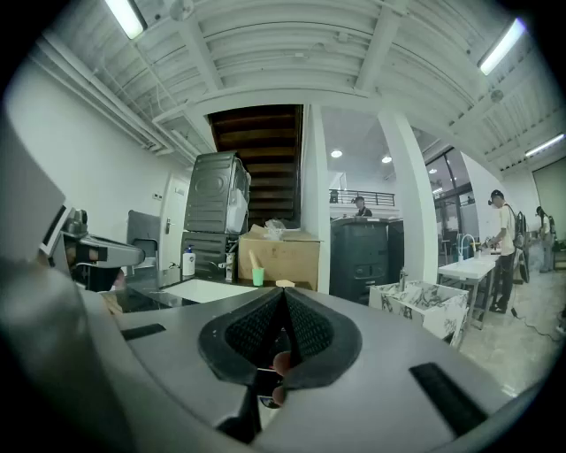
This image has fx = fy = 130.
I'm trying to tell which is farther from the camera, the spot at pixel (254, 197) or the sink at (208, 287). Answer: the spot at pixel (254, 197)
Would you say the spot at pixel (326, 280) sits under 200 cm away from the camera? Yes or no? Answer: yes
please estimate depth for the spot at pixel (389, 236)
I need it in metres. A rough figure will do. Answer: 1.17 m
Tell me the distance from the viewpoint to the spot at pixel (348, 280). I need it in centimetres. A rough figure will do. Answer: 107 cm
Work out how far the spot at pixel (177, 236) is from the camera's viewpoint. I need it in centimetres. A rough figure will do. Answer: 257 cm
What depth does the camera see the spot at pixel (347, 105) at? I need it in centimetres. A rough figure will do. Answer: 119 cm
